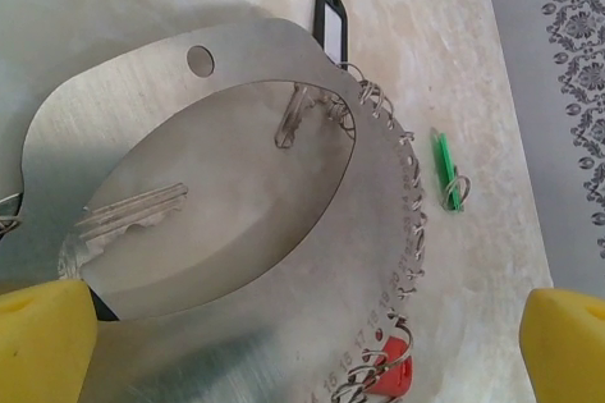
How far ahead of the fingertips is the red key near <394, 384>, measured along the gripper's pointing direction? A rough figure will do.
Looks like 0.05 m.
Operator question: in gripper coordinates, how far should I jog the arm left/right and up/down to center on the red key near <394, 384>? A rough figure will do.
Go 0.03 m right and 0.09 m down.
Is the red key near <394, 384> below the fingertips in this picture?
Yes.
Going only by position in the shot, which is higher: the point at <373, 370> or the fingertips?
In the shot, the fingertips appear higher than the point at <373, 370>.
